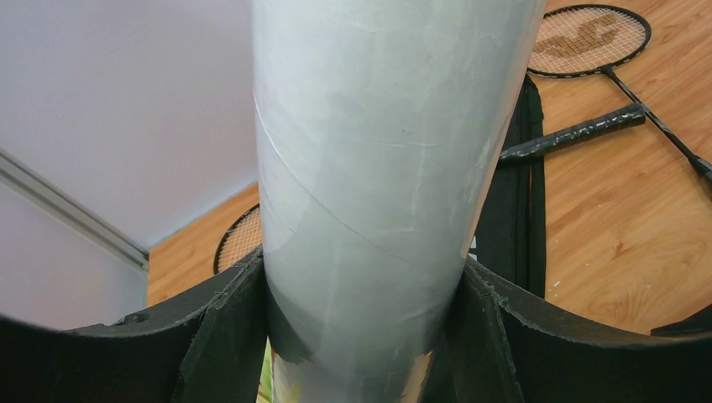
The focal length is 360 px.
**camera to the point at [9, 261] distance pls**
49.6 cm.

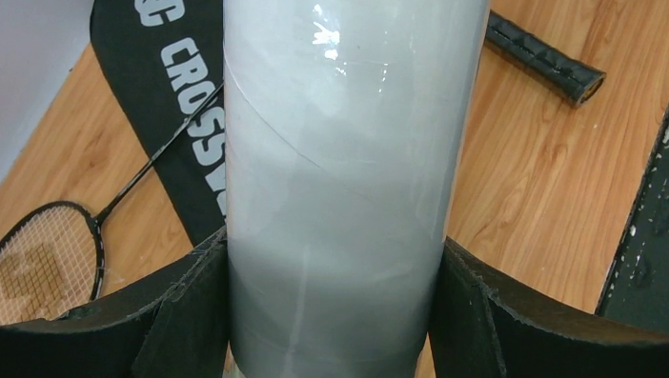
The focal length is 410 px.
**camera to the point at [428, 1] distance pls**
7.7 cm.

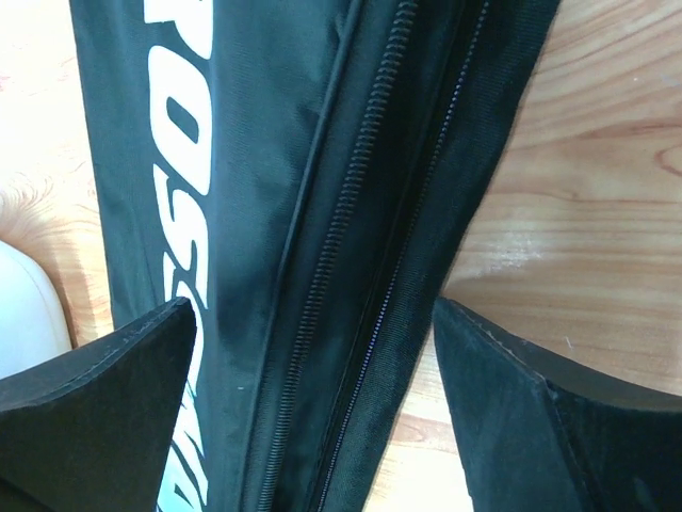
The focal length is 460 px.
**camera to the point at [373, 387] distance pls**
16.9 cm.

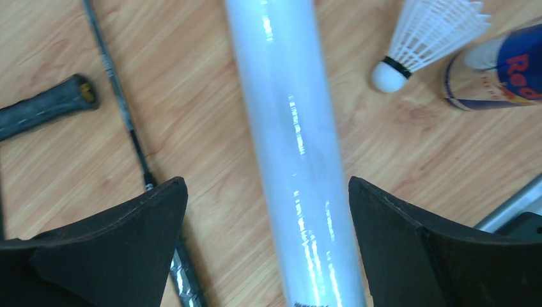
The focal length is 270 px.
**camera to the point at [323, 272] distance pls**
19.2 cm.

